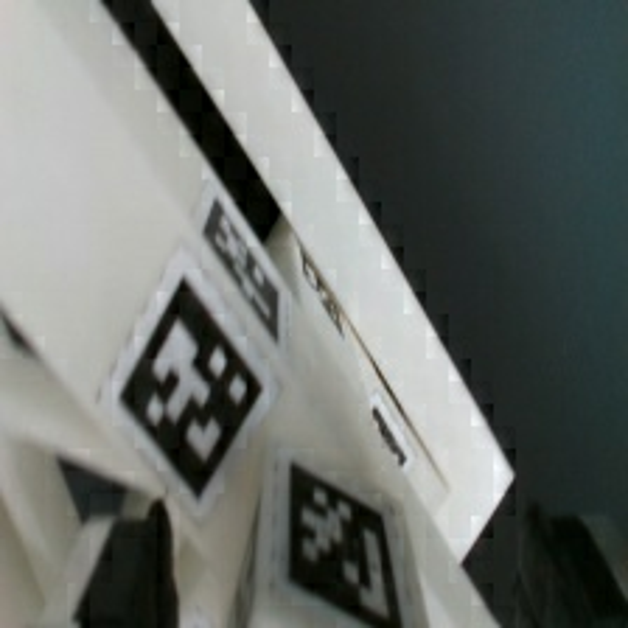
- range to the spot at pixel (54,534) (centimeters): 10.6
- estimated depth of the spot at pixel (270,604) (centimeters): 6.5
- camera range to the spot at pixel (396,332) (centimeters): 16.7
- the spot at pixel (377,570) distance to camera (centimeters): 7.9
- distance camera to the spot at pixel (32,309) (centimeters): 8.3
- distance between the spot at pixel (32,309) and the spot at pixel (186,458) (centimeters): 3.3
